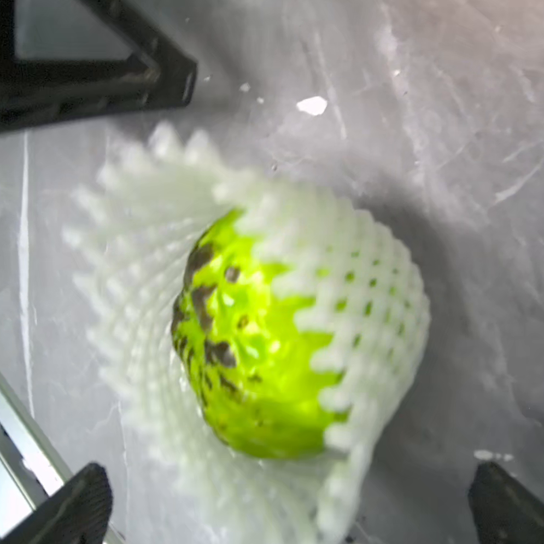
[request] Homework: in the wrist camera image, how far above or below the gripper axis is the yellow-green fruit at (239, 343)?
[reply] That's 0.034 meters up, gripper frame.
[request] Quick check: fingertips to the yellow-green fruit at (239, 343), along the approach axis, how far?
[reply] Estimated 0.010 meters.
[request] For alignment with the yellow-green fruit at (239, 343), what lateral step should the arm take?
[reply] Best guess: 0.010 meters left.
